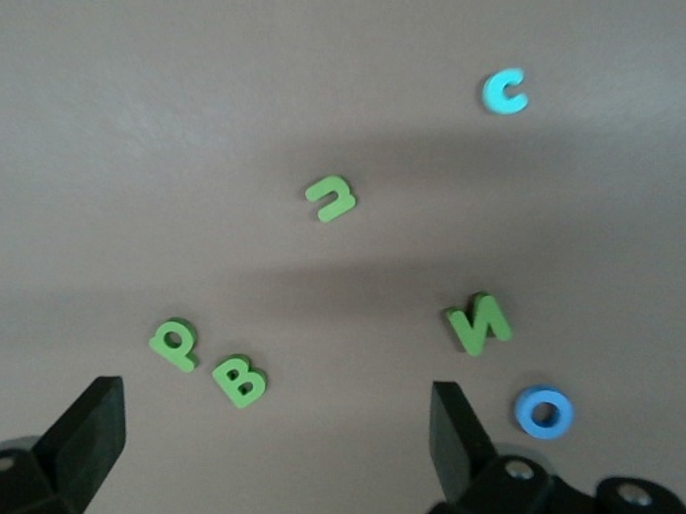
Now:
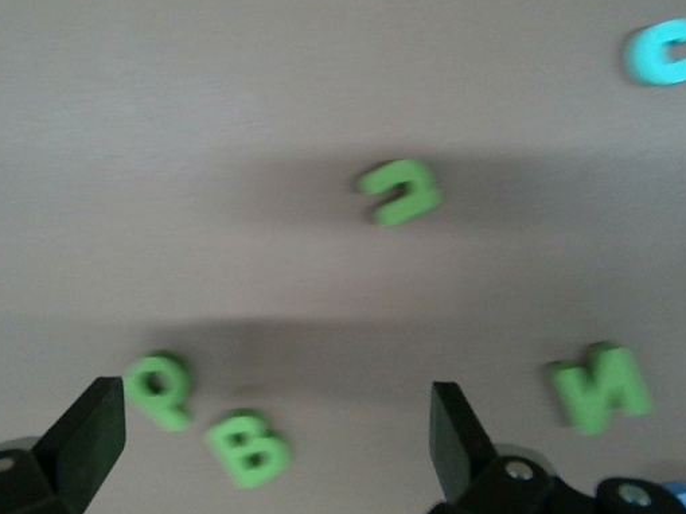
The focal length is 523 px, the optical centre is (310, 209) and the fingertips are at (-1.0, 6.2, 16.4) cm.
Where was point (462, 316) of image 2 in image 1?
[381, 280]
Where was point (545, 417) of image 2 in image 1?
[444, 347]
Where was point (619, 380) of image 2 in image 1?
[490, 317]
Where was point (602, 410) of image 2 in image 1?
[480, 338]
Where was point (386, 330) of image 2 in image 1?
[330, 292]
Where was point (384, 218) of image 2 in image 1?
[320, 217]
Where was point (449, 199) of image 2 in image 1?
[364, 201]
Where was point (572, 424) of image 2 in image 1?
[461, 350]
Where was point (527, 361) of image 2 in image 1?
[430, 308]
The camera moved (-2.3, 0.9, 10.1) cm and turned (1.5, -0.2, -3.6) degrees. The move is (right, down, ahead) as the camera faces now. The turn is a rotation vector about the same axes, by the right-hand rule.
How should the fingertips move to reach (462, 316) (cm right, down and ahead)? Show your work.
In image 1: (381, 280)
Lens distortion: small
Corrected for the turn = (381, 280) rotated by (-1.5, 0.2, 3.6) degrees = (378, 298)
Shift in x = 378 - 462 = -84 px
Pixels from centre = 378 - 310 = 68 px
Depth = (focal length * move right - pixels from centre * move ahead) / shift = (523 * (-2.3) - 68 * 10.1) / (-84) = (-1202.9 - 686.8) / (-84) = -1889.7 / (-84) = 22.5 cm
Right of the camera = (x - centre x) * depth / focal length = (462 - 310) * 22.5 / 523 = 6.5 cm
Down from the camera = (y - centre y) * depth / focal length = (316 - 209) * 22.5 / 523 = 4.6 cm
From the fingertips = (right, down, depth) - fingertips = (6.5, 4.6, 22.5) - (-1.0, 6.2, 16.4) = (7.5, -1.6, 6.1) cm
Would the fingertips close on that exact spot? no
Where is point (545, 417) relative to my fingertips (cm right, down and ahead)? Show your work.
In image 1: (444, 347)
Lens distortion: small
Corrected for the turn = (444, 347) rotated by (-1.5, 0.2, 3.6) degrees = (438, 370)
Shift in x = 438 - 545 = -107 px
Pixels from centre = 438 - 310 = 128 px
Depth = (focal length * move right - pixels from centre * move ahead) / shift = (523 * (-2.3) - 128 * 10.1) / (-107) = (-1202.9 - 1292.8) / (-107) = -2495.7 / (-107) = 23.3 cm
Right of the camera ≈ 10.6 cm
Down from the camera ≈ 9.4 cm
From the fingertips = (right, down, depth) - fingertips = (10.6, 9.4, 23.3) - (-1.0, 6.2, 16.4) = (11.6, 3.2, 6.9) cm
Would the fingertips close on that exact spot? no
